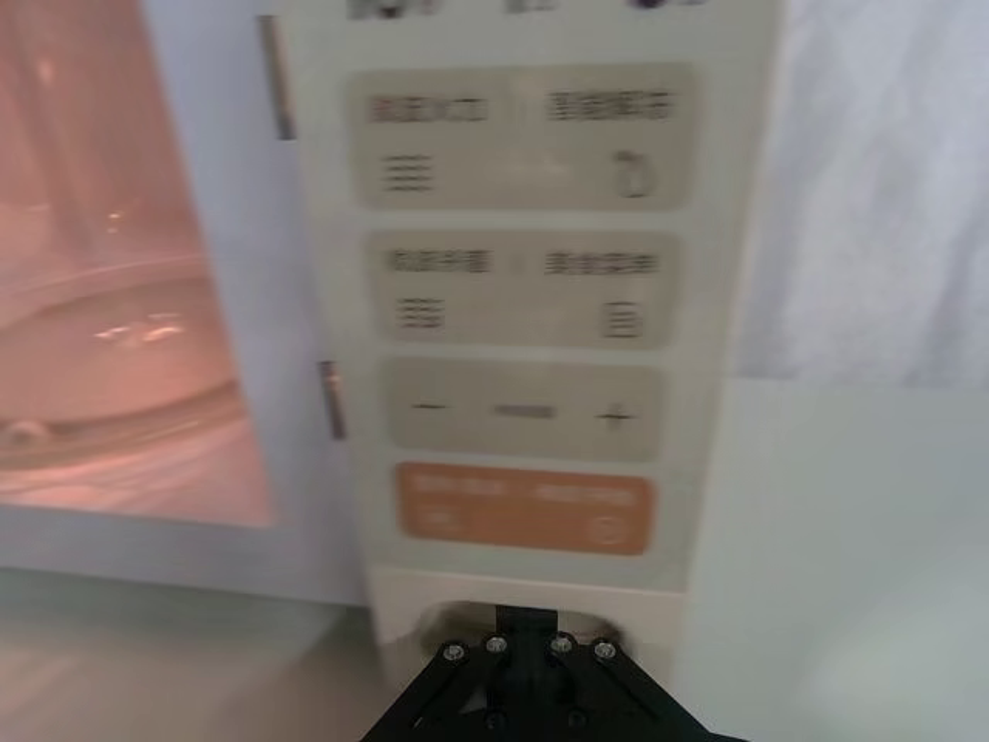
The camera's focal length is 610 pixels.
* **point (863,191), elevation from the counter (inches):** 3.7
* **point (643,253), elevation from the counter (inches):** 5.9
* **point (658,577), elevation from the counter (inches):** 2.8
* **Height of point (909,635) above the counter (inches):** 0.0
